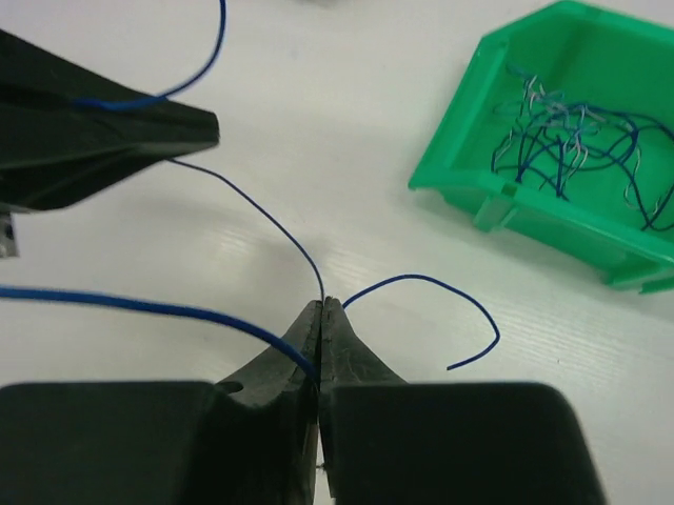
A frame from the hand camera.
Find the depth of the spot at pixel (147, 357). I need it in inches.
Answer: 12.0 inches
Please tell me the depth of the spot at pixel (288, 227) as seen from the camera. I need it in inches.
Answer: 12.1 inches
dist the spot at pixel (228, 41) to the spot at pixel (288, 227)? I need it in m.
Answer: 0.174 metres
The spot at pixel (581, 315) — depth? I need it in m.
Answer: 0.268 metres
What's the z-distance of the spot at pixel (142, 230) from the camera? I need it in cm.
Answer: 32.6 centimetres
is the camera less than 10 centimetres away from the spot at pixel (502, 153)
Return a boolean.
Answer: False
